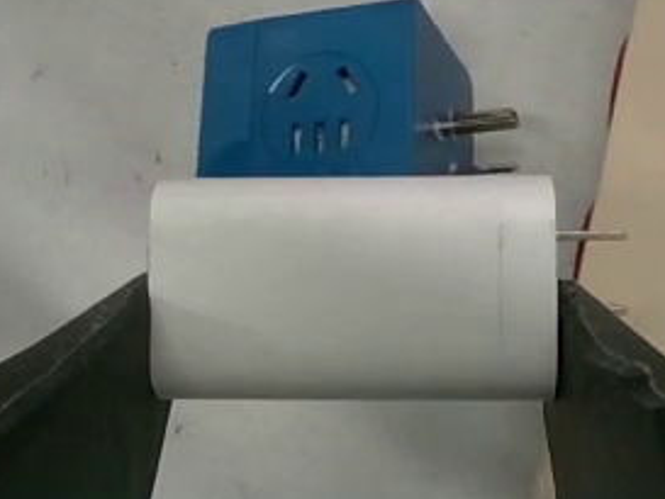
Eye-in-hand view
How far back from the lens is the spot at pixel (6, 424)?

8.9 centimeters

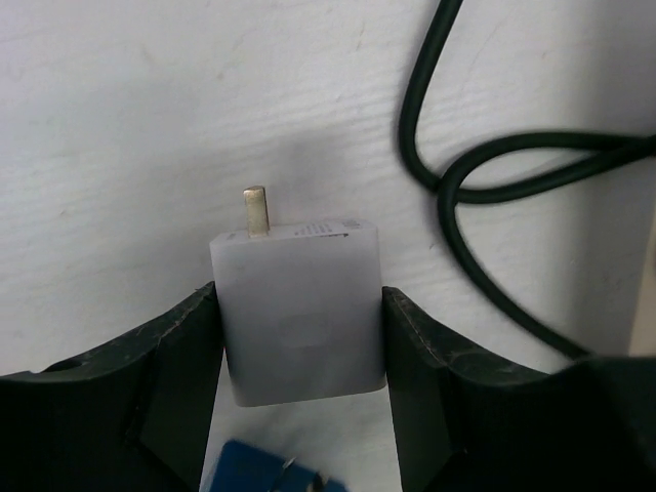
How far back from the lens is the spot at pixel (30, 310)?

15.8 centimeters

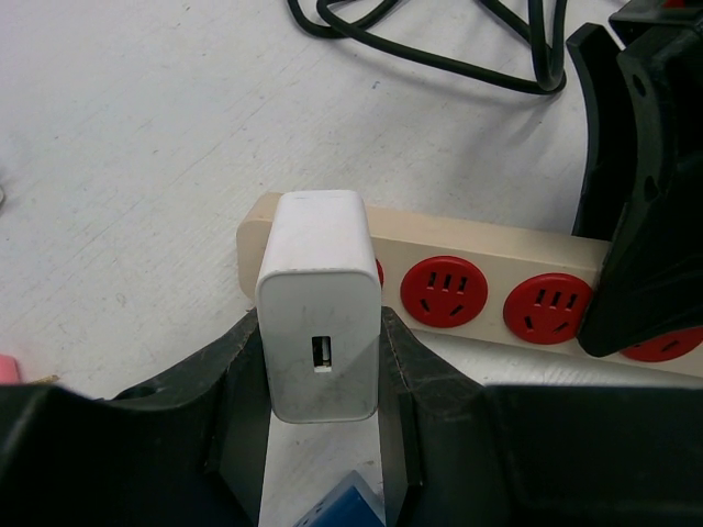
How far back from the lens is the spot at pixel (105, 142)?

26.3 centimeters

